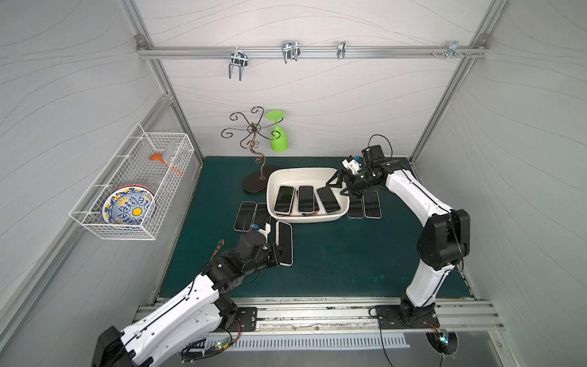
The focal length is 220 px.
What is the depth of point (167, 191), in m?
0.66
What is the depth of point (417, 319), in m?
0.69
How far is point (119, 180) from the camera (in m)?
0.66
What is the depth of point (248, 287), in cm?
82.5
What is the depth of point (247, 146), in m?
0.83
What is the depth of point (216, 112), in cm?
102.1
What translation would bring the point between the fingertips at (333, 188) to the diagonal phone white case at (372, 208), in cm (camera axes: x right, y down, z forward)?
20.0, 9.4, 15.0
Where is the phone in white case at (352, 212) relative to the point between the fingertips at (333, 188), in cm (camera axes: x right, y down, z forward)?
11.0, 11.3, 13.9
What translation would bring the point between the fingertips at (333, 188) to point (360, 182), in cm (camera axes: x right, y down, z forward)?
7.7, -2.5, -10.4
